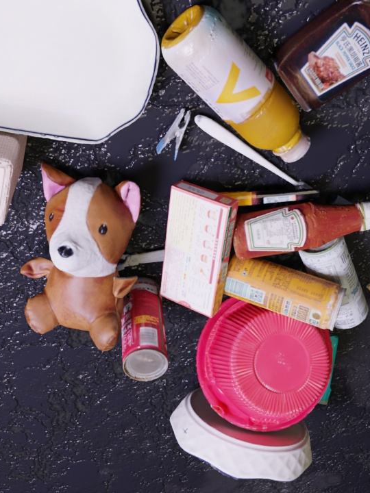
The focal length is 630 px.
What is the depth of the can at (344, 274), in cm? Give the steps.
Edge pixels: (321, 246), (351, 328)
True size ≈ 11.3 cm
Size in pixels = √((351 − 321)² + (328 − 246)²) = 87 px
Distance = focal length × true size ÷ size in pixels = 630 × 11.3 ÷ 87 = 81.8 cm
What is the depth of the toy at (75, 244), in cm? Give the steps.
Edge pixels: (130, 180), (98, 349)
True size ≈ 19.3 cm
Size in pixels = √((130 − 98)² + (349 − 180)²) = 172 px
Distance = focal length × true size ÷ size in pixels = 630 × 19.3 ÷ 172 = 70.7 cm
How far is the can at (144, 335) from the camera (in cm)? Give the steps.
Edge pixels: (138, 277), (146, 381)
True size ≈ 12.8 cm
Size in pixels = √((146 − 138)² + (381 − 277)²) = 104 px
Distance = focal length × true size ÷ size in pixels = 630 × 12.8 ÷ 104 = 77.5 cm
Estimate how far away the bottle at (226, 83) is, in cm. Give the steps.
Edge pixels: (174, 19), (306, 154)
True size ≈ 19.1 cm
Size in pixels = √((306 − 174)² + (154 − 19)²) = 189 px
Distance = focal length × true size ÷ size in pixels = 630 × 19.1 ÷ 189 = 63.7 cm
